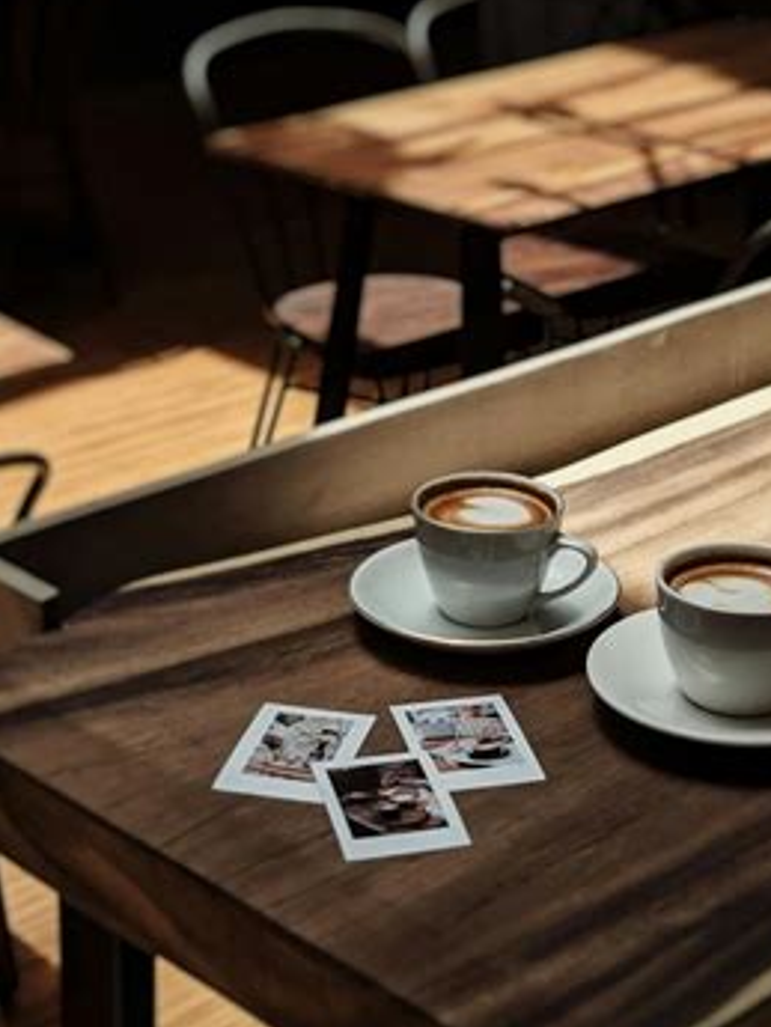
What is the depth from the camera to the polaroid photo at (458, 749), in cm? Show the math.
Edge pixels: (392, 708), (544, 780)
Actual size across the view: about 11.5 cm
Size in the image = sqrt((544 - 392)^2 + (780 - 708)^2) = 168 px
Focal length: about 2440 px
Depth = focal length * actual size / size in the image = 2440 * 11.5 / 168 = 167.0 cm
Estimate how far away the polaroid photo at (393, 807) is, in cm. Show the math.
Edge pixels: (324, 808), (458, 808)
Actual size across the view: about 8.7 cm
Size in the image = 458 - 324 = 134 px
Depth = focal length * actual size / size in the image = 2440 * 8.7 / 134 = 158.4 cm
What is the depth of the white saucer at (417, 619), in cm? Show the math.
Edge pixels: (349, 596), (619, 601)
Actual size across the view: about 20.1 cm
Size in the image = sqrt((619 - 349)^2 + (601 - 596)^2) = 270 px
Depth = focal length * actual size / size in the image = 2440 * 20.1 / 270 = 181.6 cm
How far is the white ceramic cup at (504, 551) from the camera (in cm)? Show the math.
Edge pixels: (417, 552), (596, 552)
Actual size across the view: about 13.1 cm
Size in the image = 596 - 417 = 179 px
Depth = focal length * actual size / size in the image = 2440 * 13.1 / 179 = 178.6 cm
